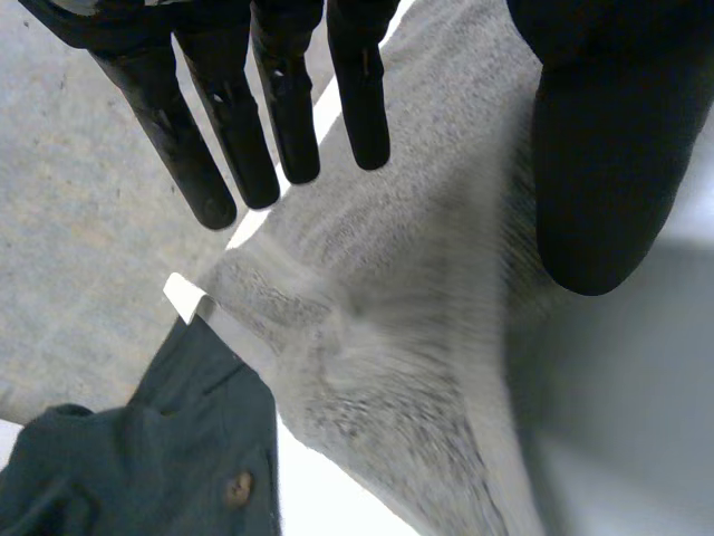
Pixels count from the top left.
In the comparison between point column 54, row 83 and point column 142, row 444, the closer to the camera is point column 142, row 444.
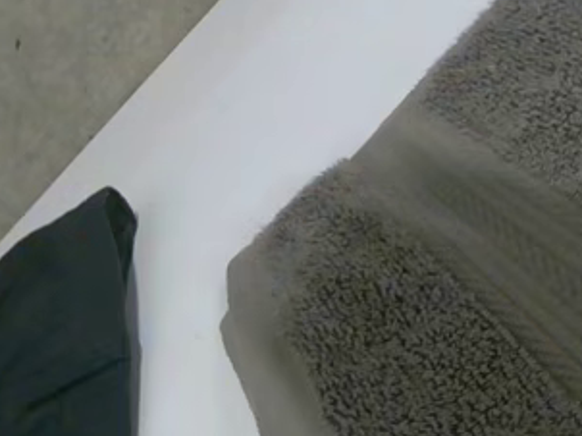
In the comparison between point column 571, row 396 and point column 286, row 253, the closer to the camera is point column 571, row 396.
